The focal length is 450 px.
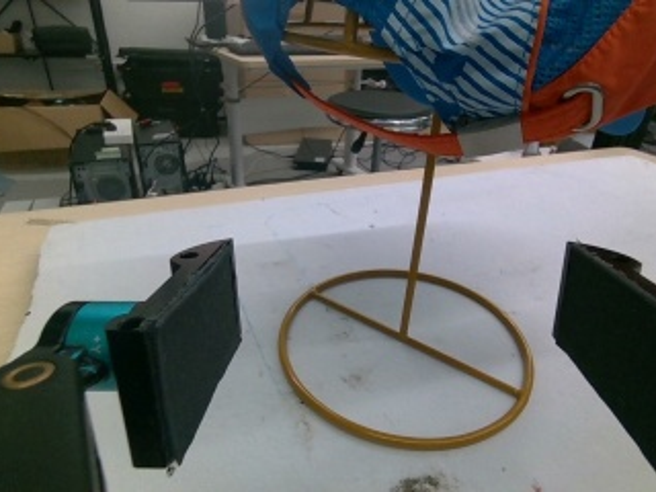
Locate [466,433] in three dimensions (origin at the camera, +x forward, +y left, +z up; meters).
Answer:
(0.227, -0.072, -0.098)

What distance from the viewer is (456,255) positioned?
0.388 meters

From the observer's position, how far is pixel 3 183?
2.151 metres

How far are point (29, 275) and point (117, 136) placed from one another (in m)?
1.294

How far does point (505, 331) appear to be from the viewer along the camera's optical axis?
299 millimetres

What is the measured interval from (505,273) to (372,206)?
16.3 centimetres

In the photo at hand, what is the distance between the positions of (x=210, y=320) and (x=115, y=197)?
5.061ft

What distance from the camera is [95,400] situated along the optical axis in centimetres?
24.6

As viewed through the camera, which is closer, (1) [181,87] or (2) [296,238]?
(2) [296,238]

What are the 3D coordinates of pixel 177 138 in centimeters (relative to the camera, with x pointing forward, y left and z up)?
(169.5, 55.9, 40.2)

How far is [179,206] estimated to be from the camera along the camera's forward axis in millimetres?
477

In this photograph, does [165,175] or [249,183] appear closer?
[165,175]

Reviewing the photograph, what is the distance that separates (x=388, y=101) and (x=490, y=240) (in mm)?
993

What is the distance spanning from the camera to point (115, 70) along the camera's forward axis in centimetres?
270.3

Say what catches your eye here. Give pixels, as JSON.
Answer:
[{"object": "metal buckle", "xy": [583, 101]}]

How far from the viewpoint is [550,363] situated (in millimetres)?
273

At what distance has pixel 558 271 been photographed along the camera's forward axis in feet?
1.206

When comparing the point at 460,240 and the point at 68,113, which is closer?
the point at 460,240
